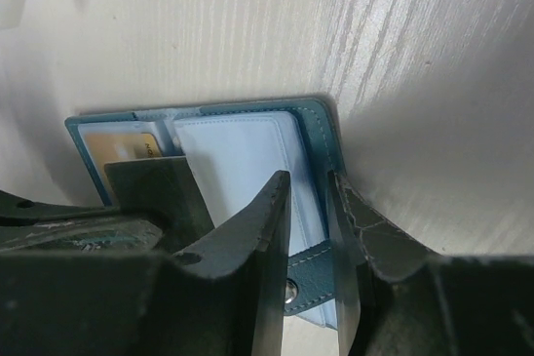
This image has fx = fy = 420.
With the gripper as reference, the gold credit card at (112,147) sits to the left.
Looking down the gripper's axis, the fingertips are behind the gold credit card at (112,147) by 0.045 metres.
